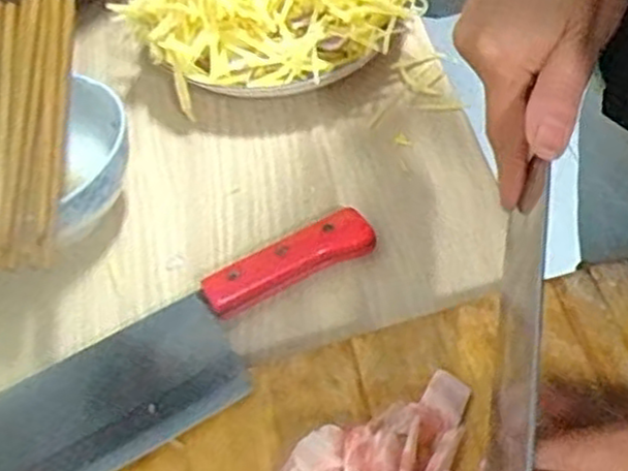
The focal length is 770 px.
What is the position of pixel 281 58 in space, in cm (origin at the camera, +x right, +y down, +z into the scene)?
(-2.0, -11.5, 50.9)

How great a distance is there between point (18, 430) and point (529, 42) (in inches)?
12.02

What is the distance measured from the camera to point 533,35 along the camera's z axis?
0.930 ft

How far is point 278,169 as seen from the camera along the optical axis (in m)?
0.510

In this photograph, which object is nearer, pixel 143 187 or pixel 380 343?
pixel 380 343

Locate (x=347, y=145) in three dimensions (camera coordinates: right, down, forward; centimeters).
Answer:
(2.3, -6.0, 51.4)

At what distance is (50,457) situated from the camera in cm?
38.6

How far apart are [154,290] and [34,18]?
0.209 meters

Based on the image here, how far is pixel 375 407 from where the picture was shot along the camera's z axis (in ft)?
1.205

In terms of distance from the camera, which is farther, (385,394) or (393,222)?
(393,222)

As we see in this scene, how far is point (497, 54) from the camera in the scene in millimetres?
286

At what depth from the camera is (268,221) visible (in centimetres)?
48.6

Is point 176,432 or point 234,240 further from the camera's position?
point 234,240

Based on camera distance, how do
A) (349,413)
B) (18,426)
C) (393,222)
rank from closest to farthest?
(349,413) → (18,426) → (393,222)

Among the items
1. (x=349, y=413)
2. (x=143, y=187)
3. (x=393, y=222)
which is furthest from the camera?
(x=143, y=187)

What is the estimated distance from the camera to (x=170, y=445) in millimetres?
374

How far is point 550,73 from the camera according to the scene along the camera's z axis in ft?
0.917

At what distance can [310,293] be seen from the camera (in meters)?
0.442

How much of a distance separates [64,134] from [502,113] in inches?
11.05

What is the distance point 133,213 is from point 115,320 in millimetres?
81

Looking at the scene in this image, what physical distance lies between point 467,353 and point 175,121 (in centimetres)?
28.1

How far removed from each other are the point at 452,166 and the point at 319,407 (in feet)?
0.605

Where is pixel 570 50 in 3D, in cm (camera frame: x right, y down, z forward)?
(9.6, -7.0, 27.9)
